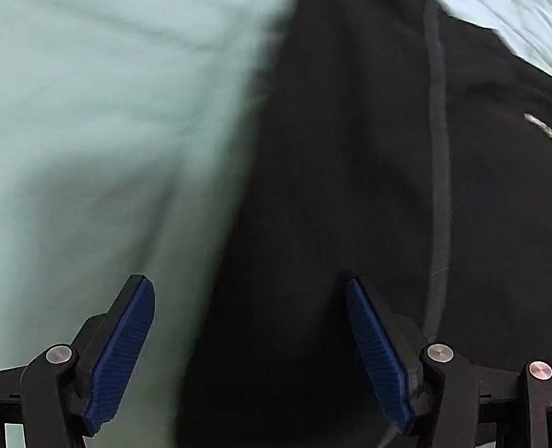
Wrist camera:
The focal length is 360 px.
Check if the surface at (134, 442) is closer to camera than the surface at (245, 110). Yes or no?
Yes.
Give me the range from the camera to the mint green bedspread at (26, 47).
Around 156 millimeters.
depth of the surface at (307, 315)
Around 131 millimeters.
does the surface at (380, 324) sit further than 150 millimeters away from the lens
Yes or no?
No.
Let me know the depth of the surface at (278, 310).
Around 132 millimeters.
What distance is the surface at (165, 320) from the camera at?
Around 161 millimeters.
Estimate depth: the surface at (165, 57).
Around 189 millimeters.
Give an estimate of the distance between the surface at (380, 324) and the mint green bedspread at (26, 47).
Around 222 millimeters.
